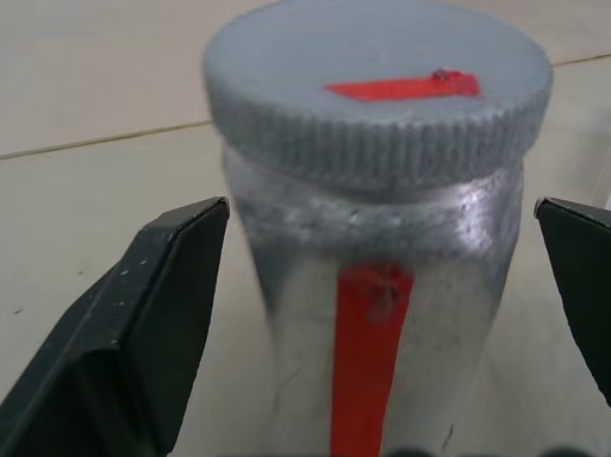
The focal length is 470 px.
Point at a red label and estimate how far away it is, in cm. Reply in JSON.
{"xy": [447, 82], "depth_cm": 5.8}
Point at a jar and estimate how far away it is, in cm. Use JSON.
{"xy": [382, 246], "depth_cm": 6.3}
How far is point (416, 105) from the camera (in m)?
0.055
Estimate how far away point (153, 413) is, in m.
0.063
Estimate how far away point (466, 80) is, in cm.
6.0
